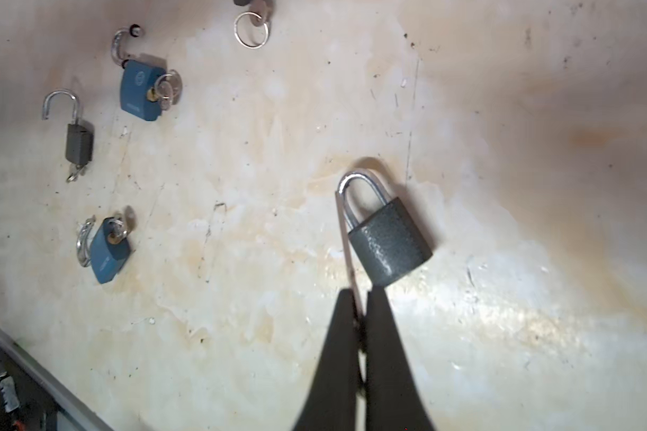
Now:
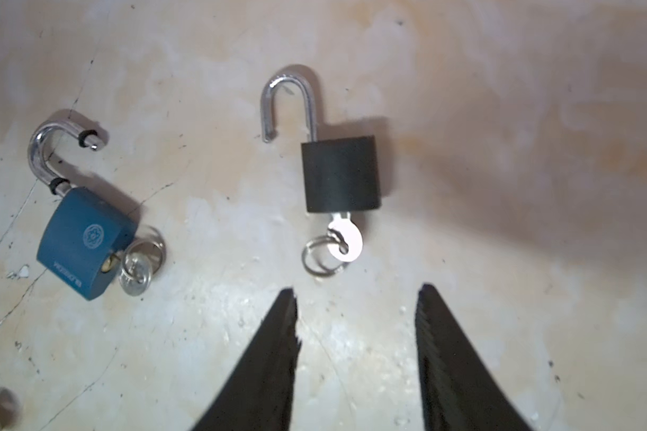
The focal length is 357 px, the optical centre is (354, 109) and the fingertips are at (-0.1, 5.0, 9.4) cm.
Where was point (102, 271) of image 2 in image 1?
[149, 100]
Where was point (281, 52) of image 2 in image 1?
out of view
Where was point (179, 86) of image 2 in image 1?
out of view
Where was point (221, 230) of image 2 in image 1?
[204, 52]
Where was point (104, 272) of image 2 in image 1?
[151, 101]
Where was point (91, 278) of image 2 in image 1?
[143, 104]
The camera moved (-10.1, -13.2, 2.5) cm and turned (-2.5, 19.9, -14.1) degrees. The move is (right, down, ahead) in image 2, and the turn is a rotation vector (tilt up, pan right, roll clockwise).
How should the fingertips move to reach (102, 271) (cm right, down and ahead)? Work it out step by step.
Match in image 1: (149, 100)
Lens distortion: small
With the camera's turn undone = (149, 100) rotated by (2.5, -19.9, 14.1) degrees = (-53, -7)
Shift in y = -7 - 271 = -278 px
Pixels from centre = -7 - 109 = -116 px
Depth = (focal length * move down - pixels from centre * move ahead) / shift = (357 * (-13.2) - (-116) * 2.5) / (-278) = (-4712.4 - (-290)) / (-278) = -4422.4 / (-278) = 15.9 cm
Right of the camera: about -11.3 cm
Down from the camera: about 6.8 cm
Offset = (right, down, depth) - fingertips = (-11.3, 6.8, 15.9) - (-0.1, 5.0, 9.4) = (-11.2, 1.8, 6.5) cm
If I closed now, would that point be between the fingertips? no
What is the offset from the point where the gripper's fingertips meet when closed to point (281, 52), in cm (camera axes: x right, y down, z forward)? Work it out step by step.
Match in image 1: out of view, so can't triangulate
Depth: about 16.4 cm
Right of the camera = (x - centre x) * depth / focal length = (281 - 354) * 16.4 / 357 = -3.4 cm
Down from the camera = (y - centre y) * depth / focal length = (52 - 109) * 16.4 / 357 = -2.6 cm
Offset = (right, down, depth) - fingertips = (-3.4, -2.6, 16.4) - (-0.1, 5.0, 9.4) = (-3.3, -7.6, 7.0) cm
If I closed now, would that point be between the fingertips? no
